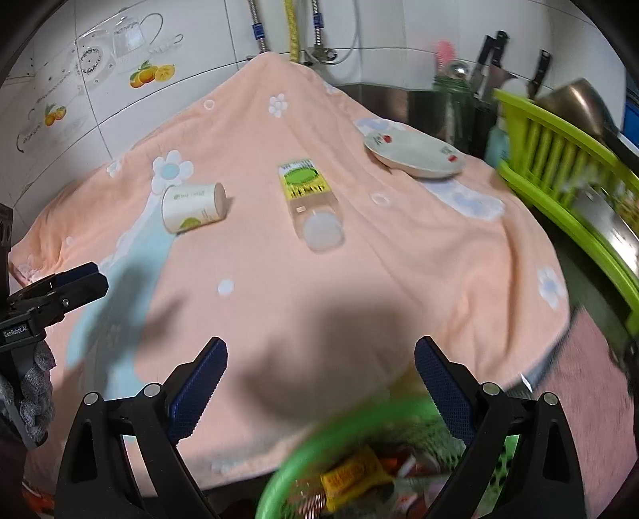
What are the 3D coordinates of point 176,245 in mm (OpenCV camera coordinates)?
(-202, -37, 306)

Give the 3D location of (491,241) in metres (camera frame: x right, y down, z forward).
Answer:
(0.184, -0.032, 0.213)

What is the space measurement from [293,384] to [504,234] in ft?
0.91

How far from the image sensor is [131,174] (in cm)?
36.7

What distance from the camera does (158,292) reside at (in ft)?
0.83

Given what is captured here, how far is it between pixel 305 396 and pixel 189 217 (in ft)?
0.88

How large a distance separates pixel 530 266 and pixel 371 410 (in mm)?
212

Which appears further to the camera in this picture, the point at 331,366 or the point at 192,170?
the point at 192,170

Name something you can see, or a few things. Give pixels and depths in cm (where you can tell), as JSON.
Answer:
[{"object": "green trash basket", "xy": [360, 459]}, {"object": "lime dish rack", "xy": [567, 176]}, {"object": "white plate", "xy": [415, 154], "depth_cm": 39.4}, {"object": "pink mat", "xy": [583, 383]}]

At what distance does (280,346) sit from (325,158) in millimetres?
285

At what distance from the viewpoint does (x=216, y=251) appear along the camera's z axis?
28.5cm

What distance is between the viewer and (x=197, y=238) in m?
0.31

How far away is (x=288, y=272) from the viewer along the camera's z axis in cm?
24.9

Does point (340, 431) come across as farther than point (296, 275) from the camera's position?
No

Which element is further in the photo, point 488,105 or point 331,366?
point 488,105

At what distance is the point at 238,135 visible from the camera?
39.6cm

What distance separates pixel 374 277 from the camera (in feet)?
0.74

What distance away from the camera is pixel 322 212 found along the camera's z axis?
24.0cm
